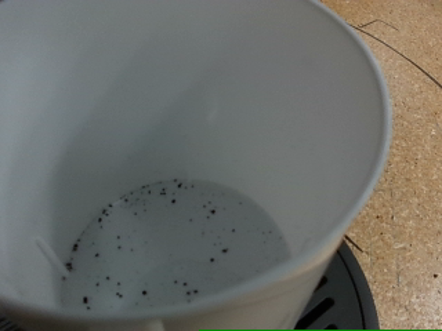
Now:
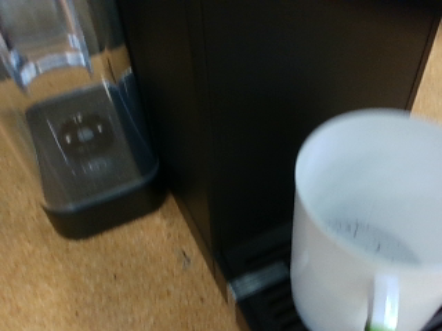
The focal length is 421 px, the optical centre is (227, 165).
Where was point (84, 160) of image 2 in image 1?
out of view
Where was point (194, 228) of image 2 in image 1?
out of view
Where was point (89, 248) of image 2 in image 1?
out of view
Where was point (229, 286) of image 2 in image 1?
out of view
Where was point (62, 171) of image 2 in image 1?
out of view
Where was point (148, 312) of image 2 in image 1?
out of view
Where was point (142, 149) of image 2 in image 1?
out of view
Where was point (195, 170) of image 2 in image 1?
out of view
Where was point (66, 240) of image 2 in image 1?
out of view
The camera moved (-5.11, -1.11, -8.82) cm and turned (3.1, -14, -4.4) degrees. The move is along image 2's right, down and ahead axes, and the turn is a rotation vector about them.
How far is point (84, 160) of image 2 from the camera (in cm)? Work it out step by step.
Match in image 1: out of view, so can't triangulate
Estimated depth ≈ 24.0 cm
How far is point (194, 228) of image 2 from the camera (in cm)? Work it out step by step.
Match in image 1: out of view, so can't triangulate
Estimated depth ≈ 26.0 cm
